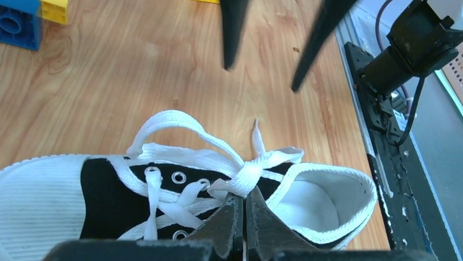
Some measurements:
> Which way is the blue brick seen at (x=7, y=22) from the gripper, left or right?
Left for the blue brick seen at (x=7, y=22).
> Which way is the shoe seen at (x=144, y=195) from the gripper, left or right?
Left for the shoe seen at (x=144, y=195).
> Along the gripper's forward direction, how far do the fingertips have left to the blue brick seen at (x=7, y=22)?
About 119 millimeters.
